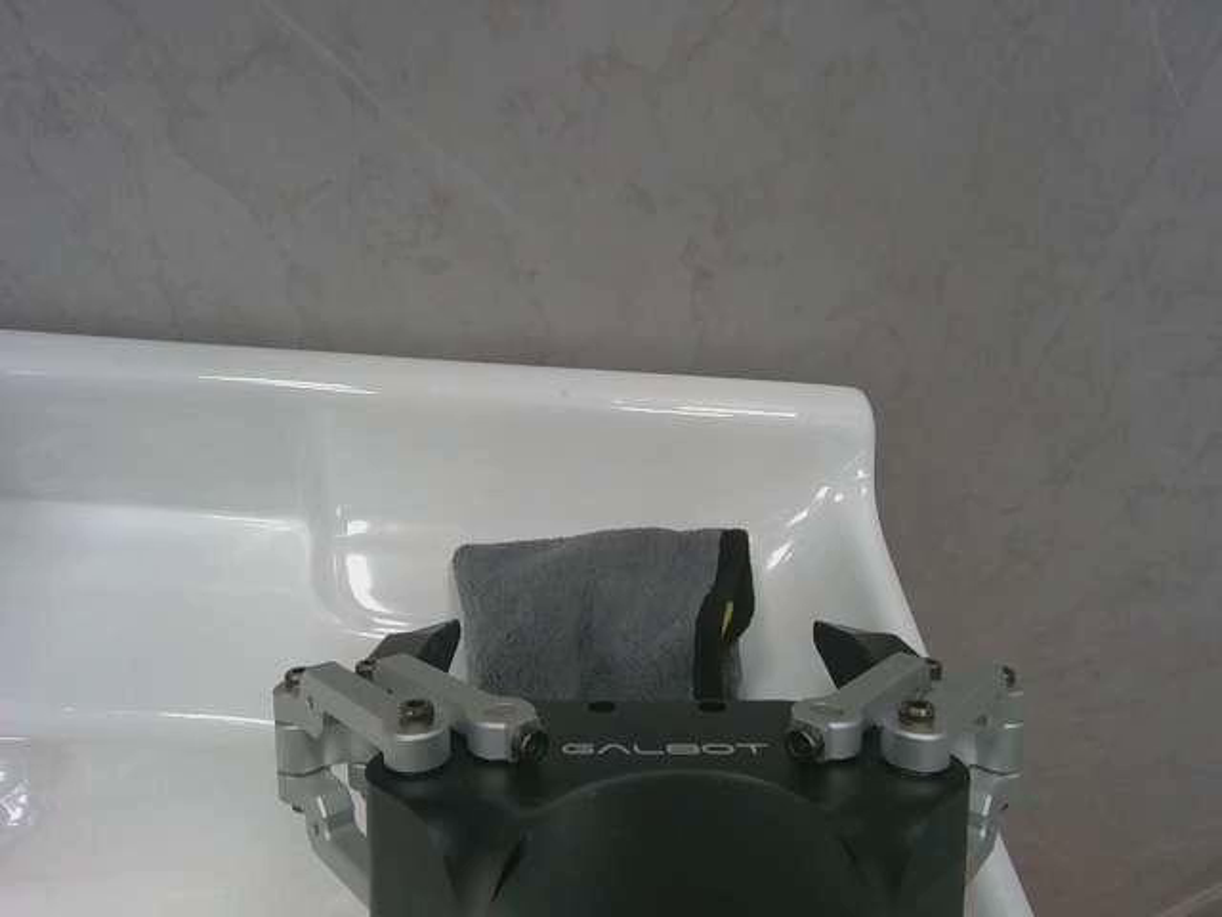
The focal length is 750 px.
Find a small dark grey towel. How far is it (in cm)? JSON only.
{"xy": [631, 612], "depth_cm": 22.9}
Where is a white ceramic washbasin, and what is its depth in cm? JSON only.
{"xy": [226, 514], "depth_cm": 30.8}
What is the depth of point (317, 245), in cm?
27.2
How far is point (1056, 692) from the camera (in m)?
0.50
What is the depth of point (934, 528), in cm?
38.9
